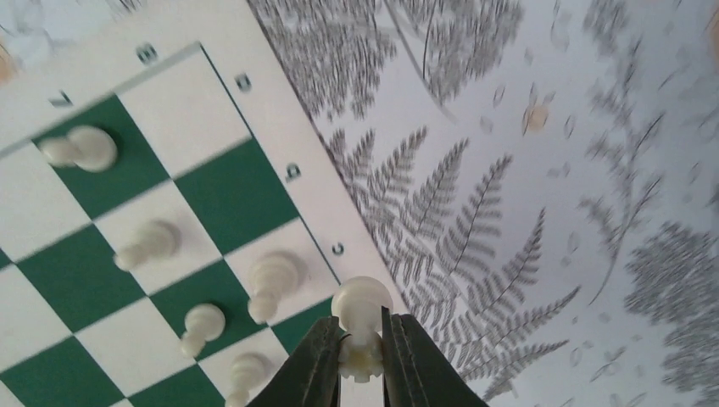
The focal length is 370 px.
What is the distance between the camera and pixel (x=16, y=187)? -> 0.139 meters.
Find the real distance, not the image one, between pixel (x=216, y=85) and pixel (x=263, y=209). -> 0.050 meters.
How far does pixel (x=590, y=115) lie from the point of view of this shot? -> 0.148 meters.
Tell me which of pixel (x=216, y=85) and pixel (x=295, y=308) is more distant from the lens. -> Pixel (x=295, y=308).
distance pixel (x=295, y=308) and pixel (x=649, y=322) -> 0.168 meters.
